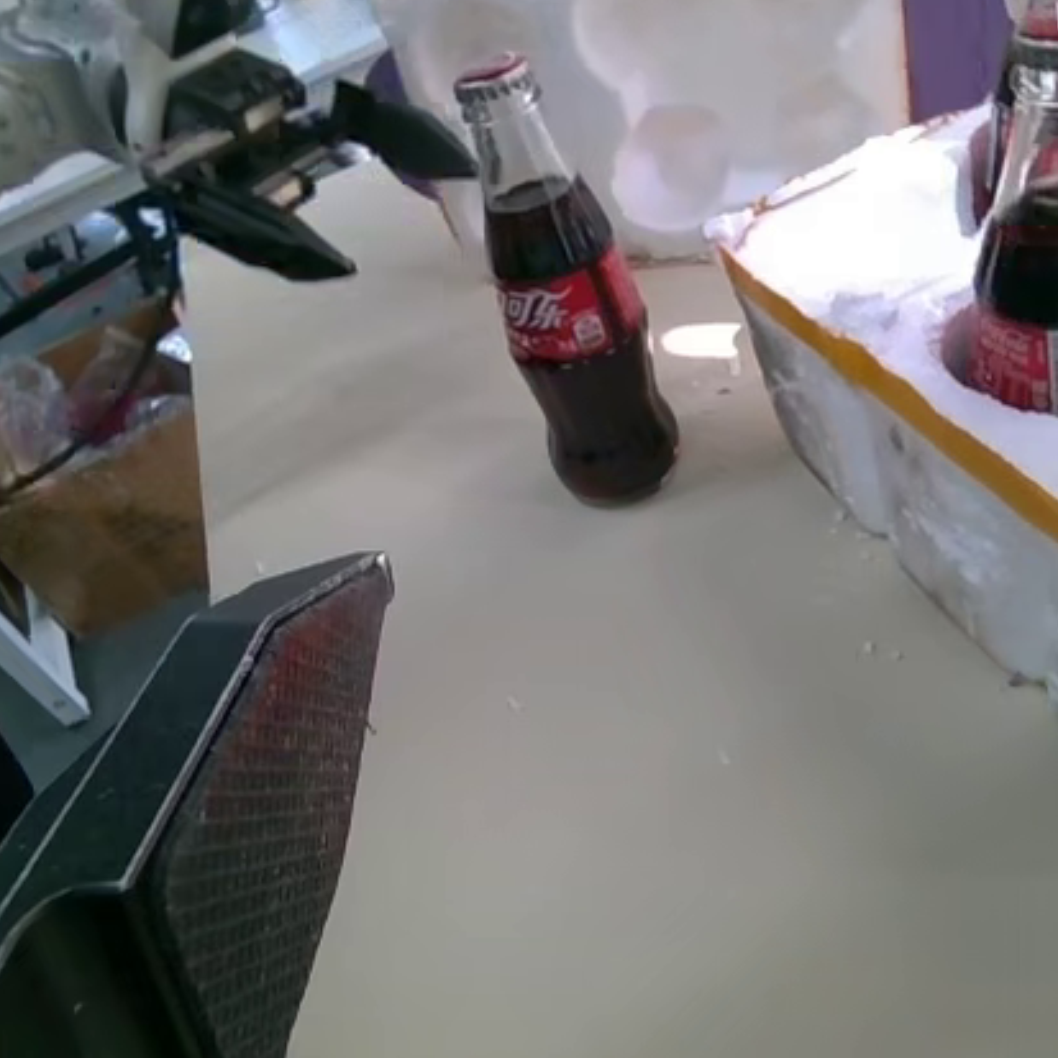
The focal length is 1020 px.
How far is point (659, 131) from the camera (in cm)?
52.1
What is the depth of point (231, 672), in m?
0.07
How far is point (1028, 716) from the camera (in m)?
0.31
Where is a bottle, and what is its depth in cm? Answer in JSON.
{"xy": [575, 313], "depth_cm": 37.2}
